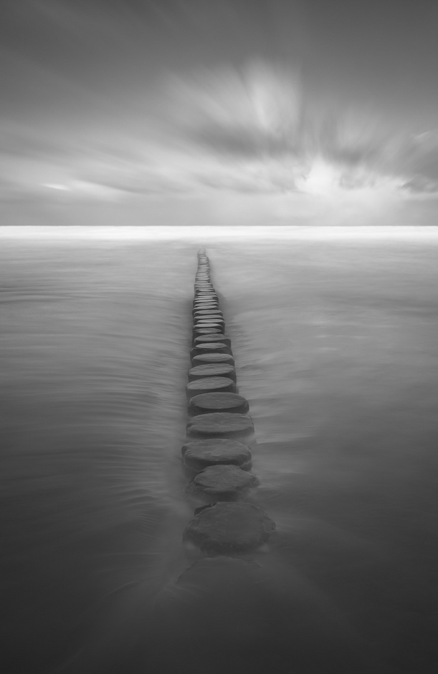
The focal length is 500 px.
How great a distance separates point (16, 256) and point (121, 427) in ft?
38.9

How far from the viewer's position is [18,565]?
4.01 ft

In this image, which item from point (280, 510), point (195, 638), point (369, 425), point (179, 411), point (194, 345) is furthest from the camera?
point (194, 345)

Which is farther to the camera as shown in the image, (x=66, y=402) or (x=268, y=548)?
(x=66, y=402)

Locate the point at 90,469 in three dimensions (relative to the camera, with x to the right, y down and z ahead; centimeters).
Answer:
(-46, 47, 178)

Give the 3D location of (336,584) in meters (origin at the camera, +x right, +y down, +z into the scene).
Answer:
(0.27, 0.57, 1.15)

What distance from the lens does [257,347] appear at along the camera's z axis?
400 cm

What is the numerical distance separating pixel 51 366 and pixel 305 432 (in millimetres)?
1667

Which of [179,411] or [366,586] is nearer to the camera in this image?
[366,586]

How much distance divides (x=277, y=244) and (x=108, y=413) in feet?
58.3

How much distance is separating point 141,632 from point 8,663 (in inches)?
9.9

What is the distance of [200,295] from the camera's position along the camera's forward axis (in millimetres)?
5766

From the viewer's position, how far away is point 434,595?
1.11 metres

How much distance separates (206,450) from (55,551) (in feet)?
1.87

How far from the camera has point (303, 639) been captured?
990 millimetres

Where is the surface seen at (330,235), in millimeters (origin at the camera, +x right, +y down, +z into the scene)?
(6627, -6016, 29516)

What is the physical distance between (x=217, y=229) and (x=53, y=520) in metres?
52.8

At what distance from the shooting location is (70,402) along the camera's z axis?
2.46 metres

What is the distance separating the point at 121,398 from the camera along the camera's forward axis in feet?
8.61

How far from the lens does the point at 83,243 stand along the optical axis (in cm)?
1934

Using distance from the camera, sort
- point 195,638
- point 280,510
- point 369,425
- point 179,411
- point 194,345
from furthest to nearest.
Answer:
point 194,345
point 179,411
point 369,425
point 280,510
point 195,638

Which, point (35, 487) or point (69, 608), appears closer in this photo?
point (69, 608)

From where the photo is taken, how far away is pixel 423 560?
1240mm
